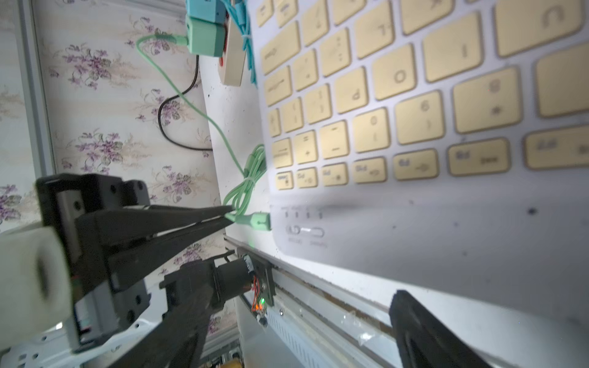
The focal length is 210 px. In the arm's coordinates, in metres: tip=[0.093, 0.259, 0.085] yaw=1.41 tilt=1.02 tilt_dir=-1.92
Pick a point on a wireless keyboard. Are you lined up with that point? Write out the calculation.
Wireless keyboard: at (424, 102)
Going straight down, the gripper lands at: (408, 242)
Gap right in the picture ≈ 0.022 m
Gap up in the picture ≈ 0.081 m
Picture right, in the arm's axes = (cos(yaw), sin(yaw)) = (cos(1.41), sin(1.41)) = (0.160, 0.987)
Picture up, in the arm's axes = (-sin(yaw), cos(yaw)) = (-0.987, 0.160)
Move = gap right * picture right + gap up * picture up = 0.022 * (0.160, 0.987) + 0.081 * (-0.987, 0.160) = (-0.076, 0.035) m
Goal = tip + move = (0.093, 0.259) + (-0.076, 0.035) = (0.017, 0.294) m
Distance to move = sqrt((-0.076)^2 + 0.035^2) = 0.084 m
Lined up (within 0.02 m)? 0.084 >= 0.02, so no
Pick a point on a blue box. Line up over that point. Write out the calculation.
Blue box: at (213, 12)
Going straight down, the gripper lands at: (408, 242)
Gap right in the picture ≈ -0.272 m
Gap up in the picture ≈ 0.199 m
Picture right, in the arm's axes = (cos(yaw), sin(yaw)) = (cos(1.41), sin(1.41)) = (0.160, 0.987)
Picture up, in the arm's axes = (-sin(yaw), cos(yaw)) = (-0.987, 0.160)
Move = gap right * picture right + gap up * picture up = -0.272 * (0.160, 0.987) + 0.199 * (-0.987, 0.160) = (-0.240, -0.237) m
Goal = tip + move = (0.093, 0.259) + (-0.240, -0.237) = (-0.147, 0.022) m
Distance to move = sqrt((-0.240)^2 + (-0.237)^2) = 0.337 m
Lined up to begin with (within 0.02 m)? 0.337 >= 0.02, so no
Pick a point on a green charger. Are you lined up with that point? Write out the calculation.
Green charger: at (205, 33)
Going straight down, the gripper lands at: (408, 242)
Gap right in the picture ≈ -0.289 m
Gap up in the picture ≈ 0.178 m
Picture right, in the arm's axes = (cos(yaw), sin(yaw)) = (cos(1.41), sin(1.41)) = (0.160, 0.987)
Picture up, in the arm's axes = (-sin(yaw), cos(yaw)) = (-0.987, 0.160)
Move = gap right * picture right + gap up * picture up = -0.289 * (0.160, 0.987) + 0.178 * (-0.987, 0.160) = (-0.222, -0.257) m
Goal = tip + move = (0.093, 0.259) + (-0.222, -0.257) = (-0.129, 0.002) m
Distance to move = sqrt((-0.222)^2 + (-0.257)^2) = 0.340 m
Lined up (within 0.02 m)? 0.340 >= 0.02, so no
